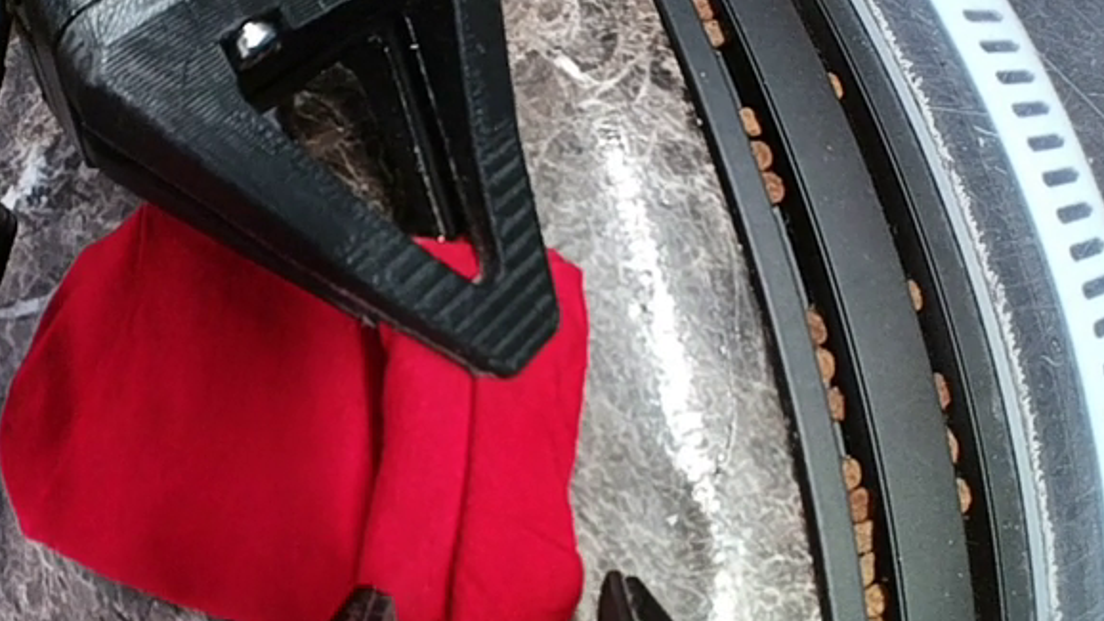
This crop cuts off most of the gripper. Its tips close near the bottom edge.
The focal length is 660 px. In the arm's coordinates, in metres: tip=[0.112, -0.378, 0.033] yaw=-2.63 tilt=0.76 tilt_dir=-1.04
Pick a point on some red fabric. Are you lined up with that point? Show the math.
Red fabric: pixel (241, 451)
Going straight down, the gripper lands at: (497, 591)
Gap right in the picture ≈ -0.049 m
Gap up in the picture ≈ 0.024 m
Picture right, in the arm's axes = (cos(yaw), sin(yaw)) = (cos(-2.63), sin(-2.63)) = (-0.872, -0.490)
Picture up, in the arm's axes = (-sin(yaw), cos(yaw)) = (0.490, -0.872)
Move = gap right · picture right + gap up · picture up = -0.049 · (-0.872, -0.490) + 0.024 · (0.490, -0.872) = (0.054, 0.003) m
Goal = tip + move = (0.112, -0.378) + (0.054, 0.003) = (0.166, -0.375) m
Length of the move = √(0.054² + 0.003²) = 0.054 m
Lined up (within 0.02 m)? 0.054 ≥ 0.02, so no
